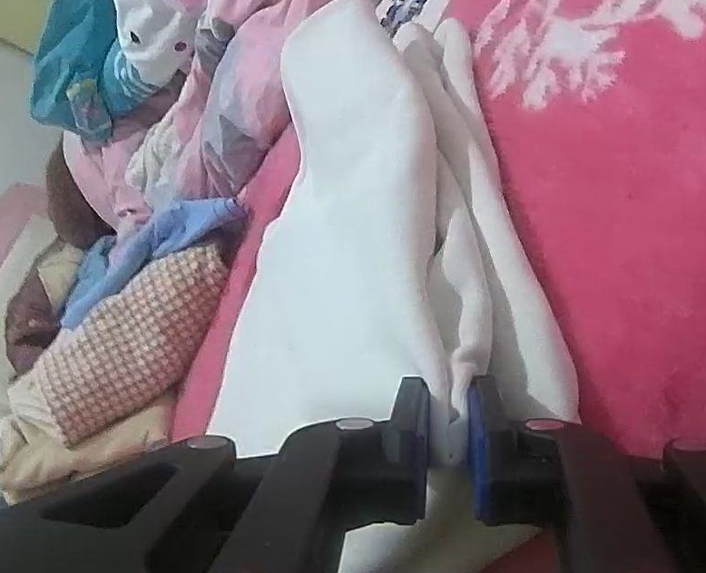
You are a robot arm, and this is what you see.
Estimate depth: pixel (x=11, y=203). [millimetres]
1840
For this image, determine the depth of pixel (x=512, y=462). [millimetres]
95
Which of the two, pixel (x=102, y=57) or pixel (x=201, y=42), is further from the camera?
pixel (x=102, y=57)
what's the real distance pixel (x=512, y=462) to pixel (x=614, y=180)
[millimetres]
115
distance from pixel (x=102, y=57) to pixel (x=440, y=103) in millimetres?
1060
